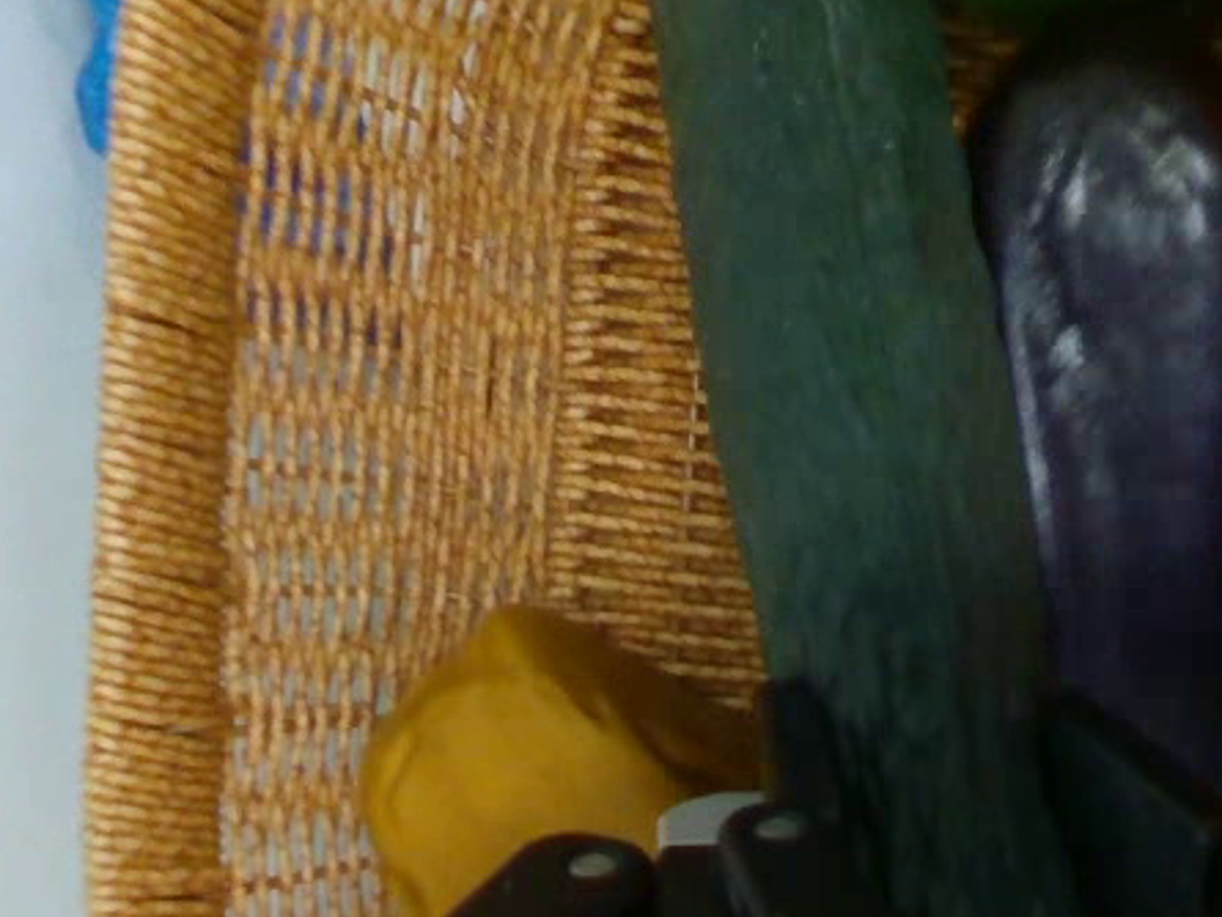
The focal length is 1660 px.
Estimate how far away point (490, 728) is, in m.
0.26
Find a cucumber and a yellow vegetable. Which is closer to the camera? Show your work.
Cucumber: at (858, 369), depth ≈ 19.9 cm
Yellow vegetable: at (545, 731), depth ≈ 25.7 cm
Compare the depths: 19.9 < 25.7
Answer: cucumber
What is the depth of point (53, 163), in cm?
43.5
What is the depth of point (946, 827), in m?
0.18
